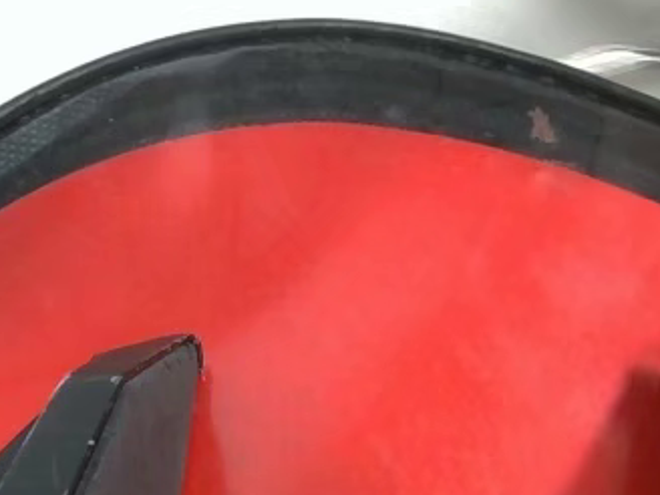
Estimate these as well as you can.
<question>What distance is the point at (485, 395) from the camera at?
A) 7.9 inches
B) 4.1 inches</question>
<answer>B</answer>
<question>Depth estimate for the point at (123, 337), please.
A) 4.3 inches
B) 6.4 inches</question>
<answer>A</answer>
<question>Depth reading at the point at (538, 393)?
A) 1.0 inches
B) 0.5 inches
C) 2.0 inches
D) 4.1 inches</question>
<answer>D</answer>
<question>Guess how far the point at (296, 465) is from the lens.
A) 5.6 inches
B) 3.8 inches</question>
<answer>B</answer>
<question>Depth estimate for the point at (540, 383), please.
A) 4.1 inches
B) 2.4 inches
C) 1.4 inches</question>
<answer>A</answer>
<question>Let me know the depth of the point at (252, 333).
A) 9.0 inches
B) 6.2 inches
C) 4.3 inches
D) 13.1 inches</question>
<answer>C</answer>
